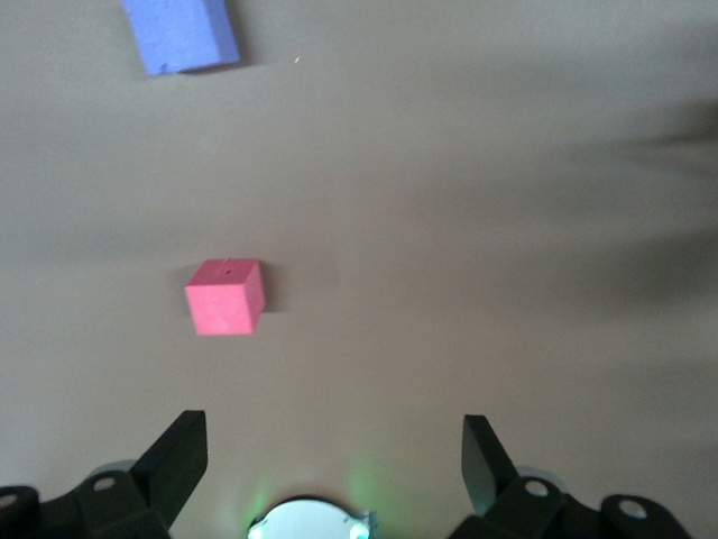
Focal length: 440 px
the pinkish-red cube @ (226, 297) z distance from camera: 43.8cm.
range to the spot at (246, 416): 58.9cm.
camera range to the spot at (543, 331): 51.7cm.
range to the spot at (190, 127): 42.0cm.
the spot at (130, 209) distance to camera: 45.8cm.
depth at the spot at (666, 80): 39.2cm.
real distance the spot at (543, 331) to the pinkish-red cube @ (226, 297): 36.5cm.
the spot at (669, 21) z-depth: 37.2cm.
